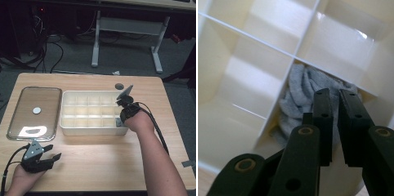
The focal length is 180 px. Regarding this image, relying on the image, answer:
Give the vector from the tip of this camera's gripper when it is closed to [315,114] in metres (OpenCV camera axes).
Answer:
(-0.015, 0.001, -0.032)

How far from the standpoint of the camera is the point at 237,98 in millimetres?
165

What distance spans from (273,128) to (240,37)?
0.273ft

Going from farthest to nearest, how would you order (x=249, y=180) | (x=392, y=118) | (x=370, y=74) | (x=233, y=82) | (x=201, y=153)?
(x=233, y=82), (x=370, y=74), (x=201, y=153), (x=392, y=118), (x=249, y=180)

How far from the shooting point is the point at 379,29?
144mm

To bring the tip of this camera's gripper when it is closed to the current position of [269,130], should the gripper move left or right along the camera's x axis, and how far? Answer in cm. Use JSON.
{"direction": "left", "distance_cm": 4.3}

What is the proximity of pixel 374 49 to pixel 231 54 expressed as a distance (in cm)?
12.4

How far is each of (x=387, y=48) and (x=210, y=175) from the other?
0.631 ft

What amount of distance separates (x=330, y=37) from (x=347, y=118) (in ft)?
0.32

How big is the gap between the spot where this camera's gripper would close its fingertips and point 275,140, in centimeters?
4.9

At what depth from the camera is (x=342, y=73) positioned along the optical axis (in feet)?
0.50

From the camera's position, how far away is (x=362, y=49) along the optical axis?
0.15 meters

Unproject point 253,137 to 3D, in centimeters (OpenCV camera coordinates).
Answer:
(-3.1, 3.0, 13.8)

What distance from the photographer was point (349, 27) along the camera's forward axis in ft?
0.48

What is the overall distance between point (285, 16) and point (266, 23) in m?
0.02

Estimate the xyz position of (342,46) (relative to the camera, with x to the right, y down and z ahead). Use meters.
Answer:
(0.040, -0.045, 0.150)

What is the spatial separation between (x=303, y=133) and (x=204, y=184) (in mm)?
157

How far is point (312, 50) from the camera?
15.3cm

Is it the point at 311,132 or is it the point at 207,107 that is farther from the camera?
the point at 207,107

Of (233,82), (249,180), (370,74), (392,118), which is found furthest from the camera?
(233,82)

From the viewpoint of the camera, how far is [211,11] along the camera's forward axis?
0.382ft

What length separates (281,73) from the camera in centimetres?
15.8

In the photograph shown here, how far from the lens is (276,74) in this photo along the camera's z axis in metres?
0.16

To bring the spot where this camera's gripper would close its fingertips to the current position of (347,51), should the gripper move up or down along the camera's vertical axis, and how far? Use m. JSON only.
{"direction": "up", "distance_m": 0.047}

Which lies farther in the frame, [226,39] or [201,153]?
[226,39]

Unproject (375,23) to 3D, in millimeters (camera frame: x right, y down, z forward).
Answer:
(68, -64, 144)

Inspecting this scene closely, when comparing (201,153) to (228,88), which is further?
(228,88)
